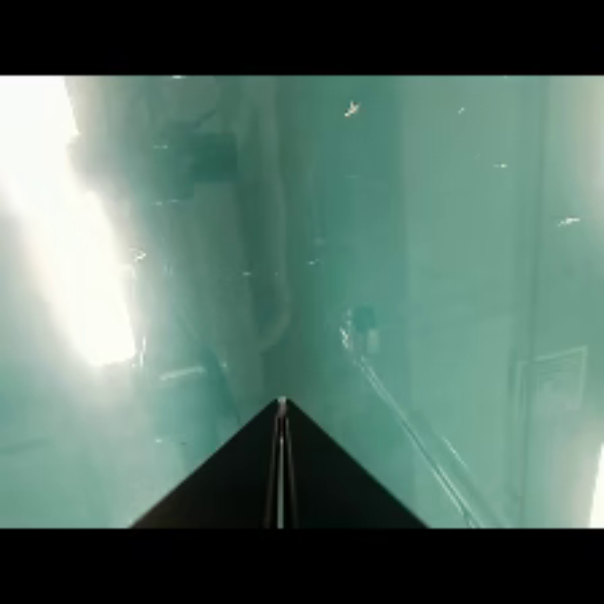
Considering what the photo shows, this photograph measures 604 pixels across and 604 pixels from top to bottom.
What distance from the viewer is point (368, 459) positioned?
1.256 ft

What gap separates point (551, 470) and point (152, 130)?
0.323 meters

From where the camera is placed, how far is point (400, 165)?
312 mm

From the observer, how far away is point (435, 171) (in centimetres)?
31.7

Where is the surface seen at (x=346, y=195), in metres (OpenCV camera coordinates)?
(0.031, -0.057, 0.313)

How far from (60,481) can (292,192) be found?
0.196m

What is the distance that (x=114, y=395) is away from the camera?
33.1 centimetres

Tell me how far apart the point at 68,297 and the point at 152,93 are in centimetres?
10.2

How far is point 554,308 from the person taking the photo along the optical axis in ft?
1.196

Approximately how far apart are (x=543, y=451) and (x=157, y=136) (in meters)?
0.302

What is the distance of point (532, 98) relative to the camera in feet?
1.022

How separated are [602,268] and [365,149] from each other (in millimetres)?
158

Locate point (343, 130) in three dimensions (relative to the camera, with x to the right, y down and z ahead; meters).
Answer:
(0.029, -0.084, 0.300)

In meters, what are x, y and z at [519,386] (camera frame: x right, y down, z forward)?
(0.140, 0.044, 0.383)

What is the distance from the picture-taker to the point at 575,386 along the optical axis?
0.392 m

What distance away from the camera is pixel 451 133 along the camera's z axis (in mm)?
311

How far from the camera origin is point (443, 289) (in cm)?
34.5

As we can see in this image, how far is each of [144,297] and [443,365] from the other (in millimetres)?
170
